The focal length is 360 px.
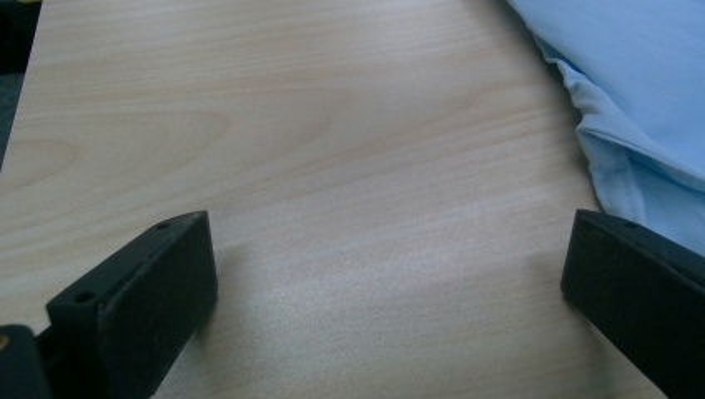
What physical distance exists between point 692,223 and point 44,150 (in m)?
0.202

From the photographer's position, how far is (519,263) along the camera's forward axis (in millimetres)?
101

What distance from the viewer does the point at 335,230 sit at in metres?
0.106

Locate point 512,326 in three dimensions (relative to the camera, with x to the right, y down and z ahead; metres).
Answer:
(0.042, 0.033, 0.094)

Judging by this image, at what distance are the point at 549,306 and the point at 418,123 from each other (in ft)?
0.224

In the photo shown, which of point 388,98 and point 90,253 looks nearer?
point 90,253

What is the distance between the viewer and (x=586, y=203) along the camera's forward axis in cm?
11.0

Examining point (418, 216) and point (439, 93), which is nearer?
point (418, 216)

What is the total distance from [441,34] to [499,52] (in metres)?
0.024

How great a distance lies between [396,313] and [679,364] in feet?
0.182

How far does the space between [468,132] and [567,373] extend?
7.5cm

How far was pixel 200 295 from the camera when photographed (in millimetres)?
79

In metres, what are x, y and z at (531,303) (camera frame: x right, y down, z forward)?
(0.048, 0.028, 0.096)

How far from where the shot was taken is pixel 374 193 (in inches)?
4.38

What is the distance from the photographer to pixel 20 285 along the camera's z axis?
9.9 cm

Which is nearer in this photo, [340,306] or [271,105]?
[340,306]

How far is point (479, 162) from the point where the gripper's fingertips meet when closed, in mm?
37

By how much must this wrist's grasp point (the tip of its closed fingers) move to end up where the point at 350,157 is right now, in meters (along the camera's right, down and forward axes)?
(-0.010, -0.021, 0.004)

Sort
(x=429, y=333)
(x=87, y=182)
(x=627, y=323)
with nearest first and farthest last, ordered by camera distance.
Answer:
(x=627, y=323)
(x=429, y=333)
(x=87, y=182)

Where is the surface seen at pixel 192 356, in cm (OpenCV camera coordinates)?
(-4.1, 4.0, 9.1)

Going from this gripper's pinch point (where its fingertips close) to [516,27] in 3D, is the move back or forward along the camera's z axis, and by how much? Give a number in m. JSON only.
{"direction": "forward", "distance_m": 0.032}

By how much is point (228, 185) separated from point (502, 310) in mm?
87

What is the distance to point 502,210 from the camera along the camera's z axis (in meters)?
0.109

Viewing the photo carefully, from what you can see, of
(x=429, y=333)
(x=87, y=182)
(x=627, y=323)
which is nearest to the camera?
(x=627, y=323)

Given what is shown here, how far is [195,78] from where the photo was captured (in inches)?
5.24

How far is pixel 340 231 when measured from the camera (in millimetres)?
106

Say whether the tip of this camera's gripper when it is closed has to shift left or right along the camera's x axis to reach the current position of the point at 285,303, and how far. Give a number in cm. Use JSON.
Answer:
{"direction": "left", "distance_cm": 2.8}
